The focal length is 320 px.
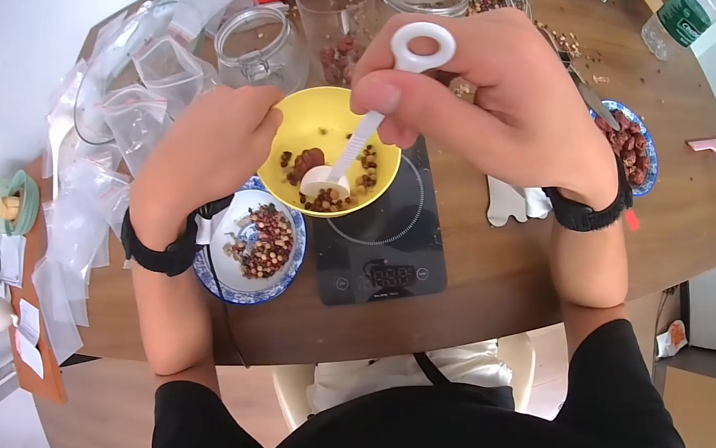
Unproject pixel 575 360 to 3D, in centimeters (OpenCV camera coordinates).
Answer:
(22.1, 13.7, 24.7)

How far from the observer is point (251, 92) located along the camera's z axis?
7.85 inches

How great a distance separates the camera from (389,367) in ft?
1.503

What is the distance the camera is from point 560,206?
0.175 meters

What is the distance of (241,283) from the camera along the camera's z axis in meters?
0.355

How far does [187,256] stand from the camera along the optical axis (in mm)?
216

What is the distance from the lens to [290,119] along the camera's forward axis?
288 mm

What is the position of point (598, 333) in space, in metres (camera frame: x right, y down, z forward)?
(0.237, 0.106, 0.234)

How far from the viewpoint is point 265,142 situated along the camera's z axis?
0.220m

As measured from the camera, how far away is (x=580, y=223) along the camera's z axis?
0.167m

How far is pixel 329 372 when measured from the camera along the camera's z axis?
1.586 ft

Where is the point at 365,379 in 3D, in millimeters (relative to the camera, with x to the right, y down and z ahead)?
(9, 236, 444)
